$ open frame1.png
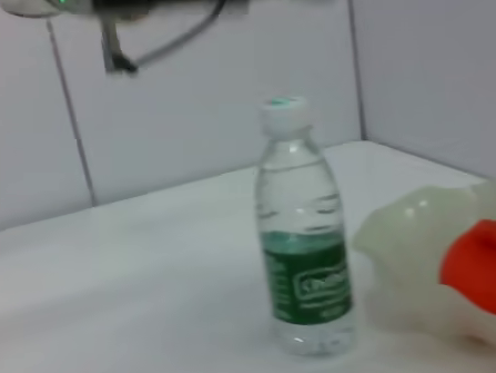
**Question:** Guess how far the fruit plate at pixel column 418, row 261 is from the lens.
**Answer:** In this image, the depth of the fruit plate at pixel column 418, row 261 is roughly 55.3 centimetres.

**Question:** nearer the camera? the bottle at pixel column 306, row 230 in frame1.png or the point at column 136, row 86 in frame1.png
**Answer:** Of the two, the bottle at pixel column 306, row 230 in frame1.png and the point at column 136, row 86 in frame1.png, the one nearest the camera is the bottle at pixel column 306, row 230 in frame1.png.

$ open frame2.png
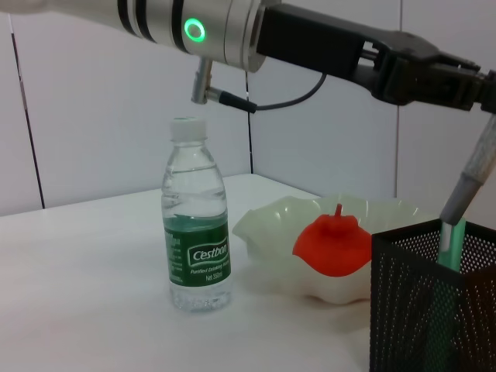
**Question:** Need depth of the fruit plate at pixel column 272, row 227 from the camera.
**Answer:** The camera sees the fruit plate at pixel column 272, row 227 at a depth of 55.3 centimetres.

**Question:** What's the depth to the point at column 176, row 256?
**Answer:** Looking through the camera, the point at column 176, row 256 is about 42.1 centimetres away.

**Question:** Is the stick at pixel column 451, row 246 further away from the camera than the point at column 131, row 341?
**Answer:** No.

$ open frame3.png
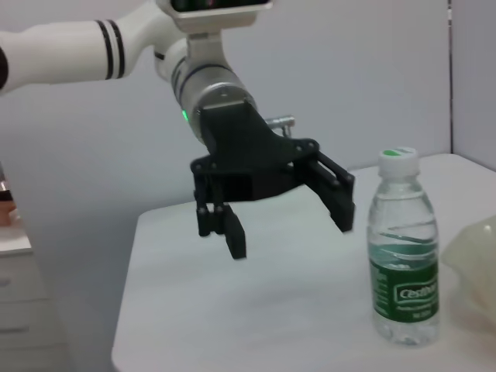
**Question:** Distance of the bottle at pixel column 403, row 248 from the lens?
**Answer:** The bottle at pixel column 403, row 248 appears at a camera distance of 39.4 centimetres.

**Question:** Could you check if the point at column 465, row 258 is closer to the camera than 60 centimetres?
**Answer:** Yes.

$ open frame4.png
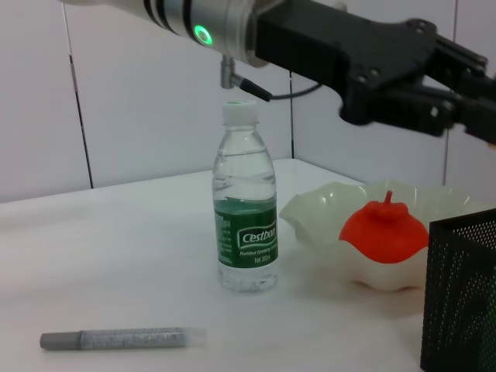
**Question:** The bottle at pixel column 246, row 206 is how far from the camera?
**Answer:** The camera is separated from the bottle at pixel column 246, row 206 by 41.7 centimetres.

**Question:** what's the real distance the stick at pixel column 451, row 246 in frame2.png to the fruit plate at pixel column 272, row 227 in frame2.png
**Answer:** The actual distance between the stick at pixel column 451, row 246 in frame2.png and the fruit plate at pixel column 272, row 227 in frame2.png is close to 26.1 centimetres.

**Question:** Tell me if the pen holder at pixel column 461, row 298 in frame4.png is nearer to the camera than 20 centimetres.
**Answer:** No.

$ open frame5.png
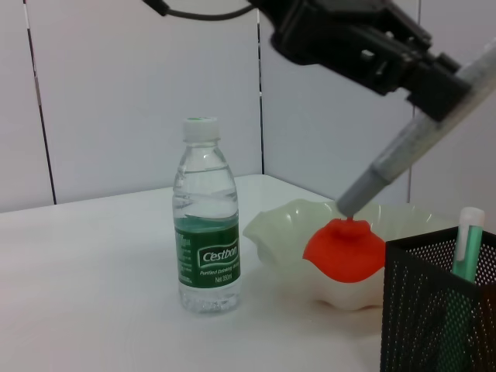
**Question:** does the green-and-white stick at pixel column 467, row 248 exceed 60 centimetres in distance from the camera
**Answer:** No.

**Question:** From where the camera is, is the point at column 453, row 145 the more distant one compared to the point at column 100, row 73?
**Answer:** No.

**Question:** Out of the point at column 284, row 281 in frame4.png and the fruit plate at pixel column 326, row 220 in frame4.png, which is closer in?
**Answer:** Out of the point at column 284, row 281 in frame4.png and the fruit plate at pixel column 326, row 220 in frame4.png, closest to the camera is the point at column 284, row 281 in frame4.png.

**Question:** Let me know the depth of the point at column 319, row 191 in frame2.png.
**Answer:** The depth of the point at column 319, row 191 in frame2.png is 78.2 centimetres.

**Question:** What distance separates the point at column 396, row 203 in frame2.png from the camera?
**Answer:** From the lens, the point at column 396, row 203 in frame2.png is about 54.3 centimetres away.

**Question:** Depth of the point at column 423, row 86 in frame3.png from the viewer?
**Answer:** As far as I can tell, the point at column 423, row 86 in frame3.png is 84.1 centimetres from the camera.

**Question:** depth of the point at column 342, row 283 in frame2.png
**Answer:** The point at column 342, row 283 in frame2.png sits 39.3 centimetres from the camera.

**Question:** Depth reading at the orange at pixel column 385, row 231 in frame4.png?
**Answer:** The distance from the camera to the orange at pixel column 385, row 231 in frame4.png is 44.0 centimetres.

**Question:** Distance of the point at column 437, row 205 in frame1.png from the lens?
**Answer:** From the lens, the point at column 437, row 205 in frame1.png is about 58.2 centimetres away.

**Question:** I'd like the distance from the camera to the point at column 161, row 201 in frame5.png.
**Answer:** The range from the camera to the point at column 161, row 201 in frame5.png is 79.7 centimetres.

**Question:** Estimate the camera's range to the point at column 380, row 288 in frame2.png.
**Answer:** The point at column 380, row 288 in frame2.png lies at roughly 30.4 centimetres from the camera.

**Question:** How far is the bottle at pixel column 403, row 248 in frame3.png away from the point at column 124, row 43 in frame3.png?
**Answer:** Between the bottle at pixel column 403, row 248 in frame3.png and the point at column 124, row 43 in frame3.png, the distance is 32.7 centimetres.

